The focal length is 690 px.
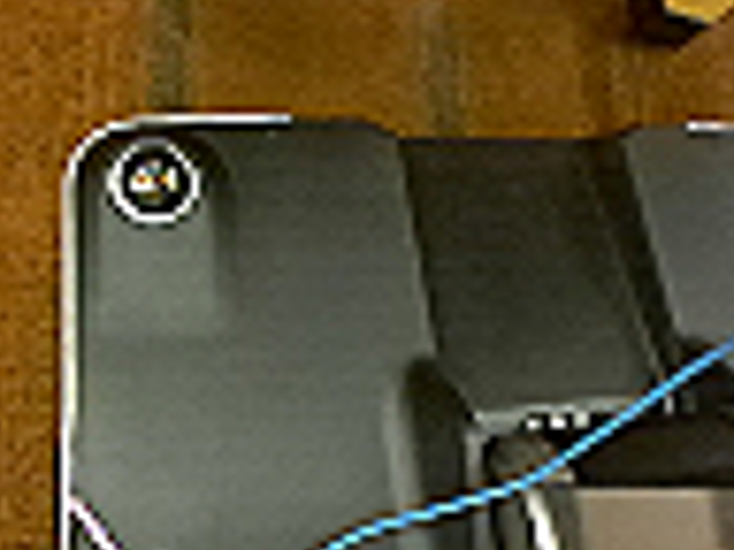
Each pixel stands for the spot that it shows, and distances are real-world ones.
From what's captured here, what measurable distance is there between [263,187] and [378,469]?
20.3cm

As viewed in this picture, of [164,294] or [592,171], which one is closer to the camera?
[164,294]

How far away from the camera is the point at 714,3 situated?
892 millimetres

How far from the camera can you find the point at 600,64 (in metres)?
0.94

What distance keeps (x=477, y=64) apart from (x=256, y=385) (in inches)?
23.88

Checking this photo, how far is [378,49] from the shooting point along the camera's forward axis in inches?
33.57

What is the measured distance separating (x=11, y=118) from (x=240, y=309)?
44.3 cm

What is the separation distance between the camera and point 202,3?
2.639 ft

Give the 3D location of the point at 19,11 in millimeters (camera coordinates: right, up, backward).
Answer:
(-368, 279, -756)

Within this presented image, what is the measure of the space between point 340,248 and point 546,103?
21.33 inches

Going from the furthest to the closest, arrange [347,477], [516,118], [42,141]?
[516,118]
[42,141]
[347,477]

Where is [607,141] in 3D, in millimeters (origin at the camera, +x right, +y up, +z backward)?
(202, 112, -583)

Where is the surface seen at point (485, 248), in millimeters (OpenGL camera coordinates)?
(90, 20, -525)

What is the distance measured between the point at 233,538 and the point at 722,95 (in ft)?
3.03

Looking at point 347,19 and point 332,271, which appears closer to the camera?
point 332,271

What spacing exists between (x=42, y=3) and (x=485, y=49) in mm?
516

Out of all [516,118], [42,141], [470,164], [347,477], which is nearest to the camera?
[347,477]

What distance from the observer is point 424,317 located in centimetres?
46.1

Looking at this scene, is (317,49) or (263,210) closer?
(263,210)

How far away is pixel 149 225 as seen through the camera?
17.65 inches

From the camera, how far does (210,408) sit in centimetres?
41.8

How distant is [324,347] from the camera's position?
443 mm

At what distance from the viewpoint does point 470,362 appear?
0.49 m
